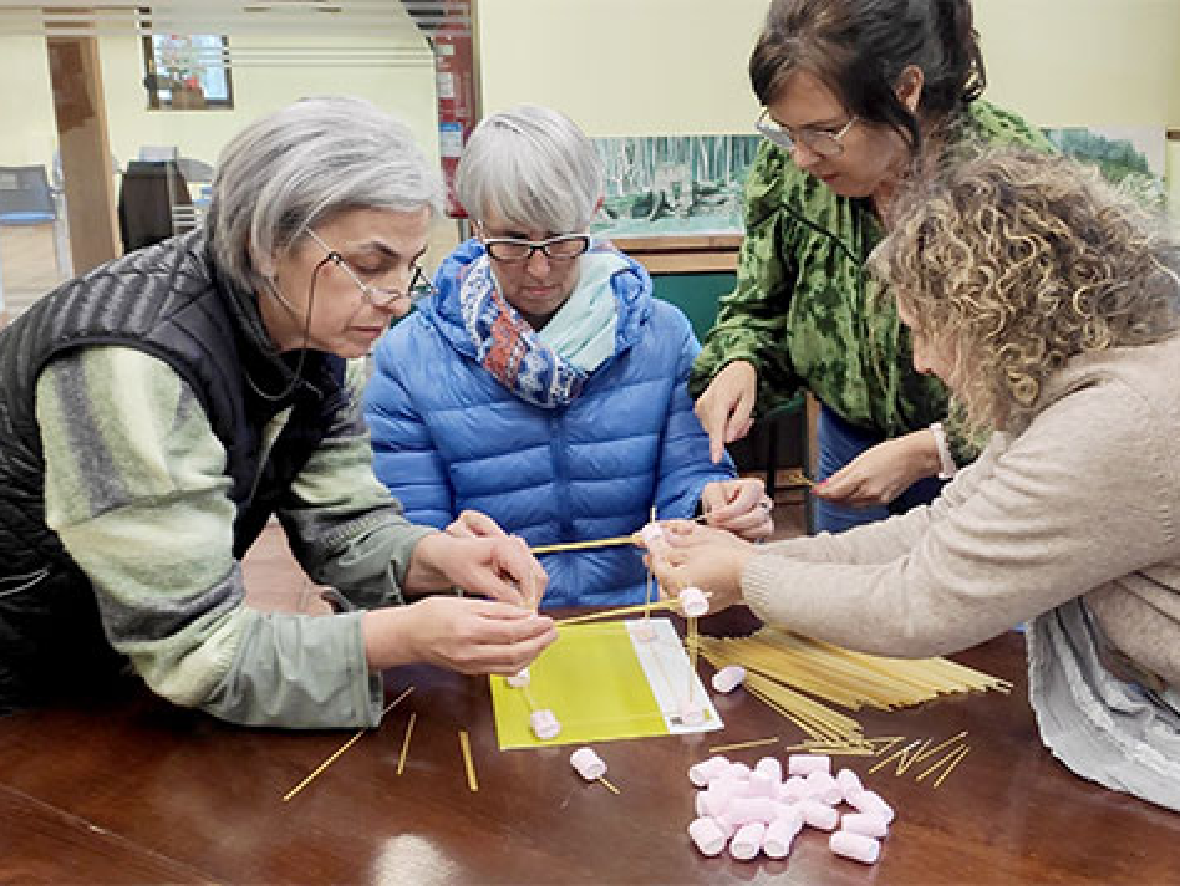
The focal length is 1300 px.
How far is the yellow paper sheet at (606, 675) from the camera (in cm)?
162.6
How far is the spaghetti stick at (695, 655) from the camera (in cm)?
171.5
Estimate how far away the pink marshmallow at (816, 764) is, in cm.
142.1
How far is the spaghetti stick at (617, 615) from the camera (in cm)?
187.0
